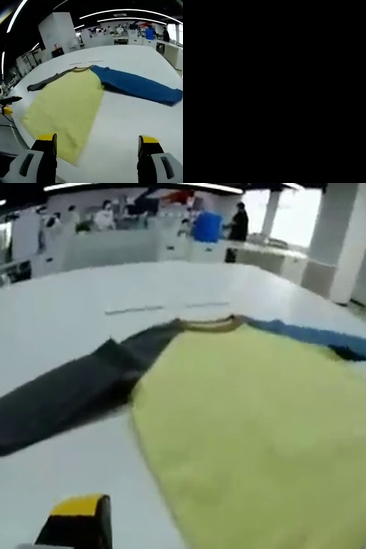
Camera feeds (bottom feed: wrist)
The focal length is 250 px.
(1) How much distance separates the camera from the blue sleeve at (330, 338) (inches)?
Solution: Approx. 17.4 in
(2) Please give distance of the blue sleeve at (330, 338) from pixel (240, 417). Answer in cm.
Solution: Approx. 32.5 cm
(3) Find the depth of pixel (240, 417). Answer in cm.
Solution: Approx. 25.5 cm
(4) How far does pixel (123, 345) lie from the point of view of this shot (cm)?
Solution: Approx. 37.3 cm
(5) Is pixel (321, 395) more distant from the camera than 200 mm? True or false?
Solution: True
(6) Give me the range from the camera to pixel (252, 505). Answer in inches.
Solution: Approx. 6.6 in
